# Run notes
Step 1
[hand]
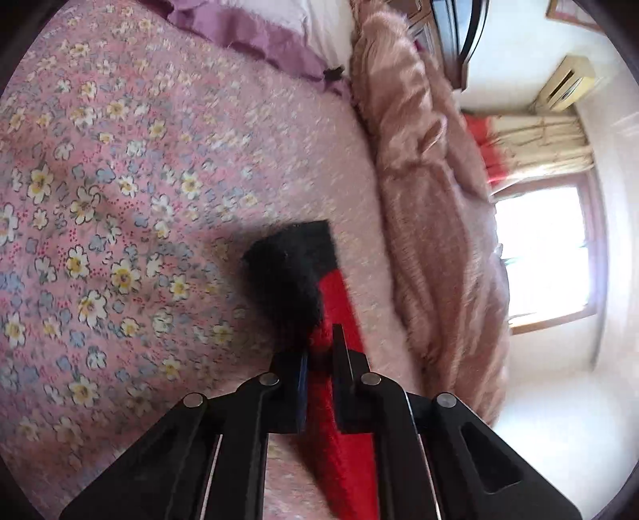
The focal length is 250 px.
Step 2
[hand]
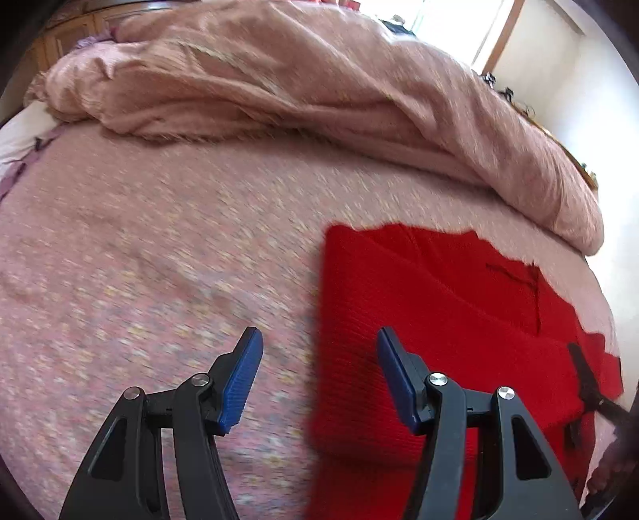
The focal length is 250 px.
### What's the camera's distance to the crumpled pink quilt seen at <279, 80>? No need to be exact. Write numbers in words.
Twenty-two centimetres.

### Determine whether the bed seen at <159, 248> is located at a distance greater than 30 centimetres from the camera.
No.

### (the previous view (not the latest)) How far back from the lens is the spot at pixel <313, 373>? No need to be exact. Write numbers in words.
Eleven centimetres.

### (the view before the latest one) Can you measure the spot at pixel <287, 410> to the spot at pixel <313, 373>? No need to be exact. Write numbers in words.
Four centimetres.

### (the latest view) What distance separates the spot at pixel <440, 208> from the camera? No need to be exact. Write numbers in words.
Twenty-eight centimetres.

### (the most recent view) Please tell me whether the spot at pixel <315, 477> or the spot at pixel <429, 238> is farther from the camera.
The spot at pixel <429, 238>.

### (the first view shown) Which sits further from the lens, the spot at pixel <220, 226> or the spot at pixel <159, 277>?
The spot at pixel <220, 226>.

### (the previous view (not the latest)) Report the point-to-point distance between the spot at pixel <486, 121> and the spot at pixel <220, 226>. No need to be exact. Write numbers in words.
Two hundred forty-nine centimetres.

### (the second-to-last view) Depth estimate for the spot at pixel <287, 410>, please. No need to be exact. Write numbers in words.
Six centimetres.

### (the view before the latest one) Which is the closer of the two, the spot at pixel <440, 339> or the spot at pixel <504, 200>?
The spot at pixel <440, 339>.

